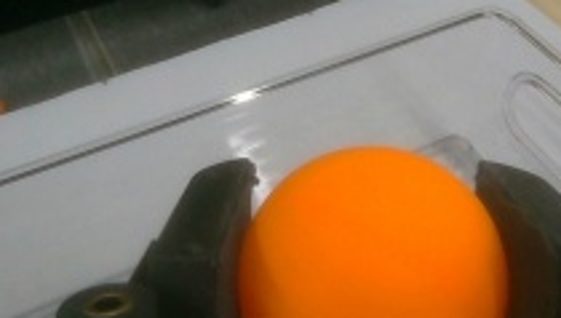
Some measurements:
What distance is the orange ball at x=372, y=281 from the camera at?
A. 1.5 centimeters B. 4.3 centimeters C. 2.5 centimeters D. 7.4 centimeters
D
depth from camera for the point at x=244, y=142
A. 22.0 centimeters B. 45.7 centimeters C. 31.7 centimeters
A
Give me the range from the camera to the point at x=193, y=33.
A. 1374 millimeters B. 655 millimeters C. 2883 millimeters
A
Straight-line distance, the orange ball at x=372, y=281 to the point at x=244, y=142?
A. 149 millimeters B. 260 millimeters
A
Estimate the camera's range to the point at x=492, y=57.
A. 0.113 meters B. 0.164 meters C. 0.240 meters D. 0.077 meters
C
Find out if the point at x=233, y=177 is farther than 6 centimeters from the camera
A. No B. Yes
B
